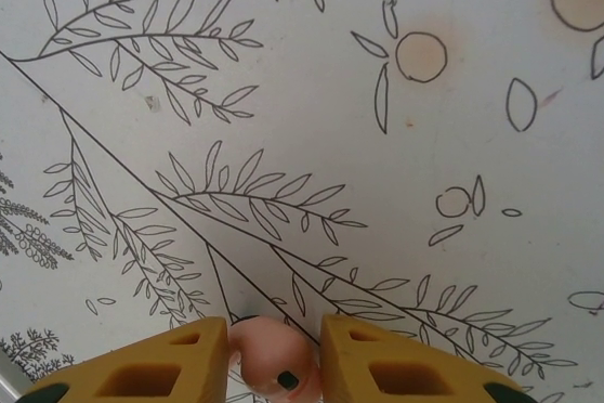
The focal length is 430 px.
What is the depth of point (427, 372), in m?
0.070
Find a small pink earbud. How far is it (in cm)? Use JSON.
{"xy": [276, 361], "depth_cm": 8.6}
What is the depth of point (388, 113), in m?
0.075
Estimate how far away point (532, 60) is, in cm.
6.6
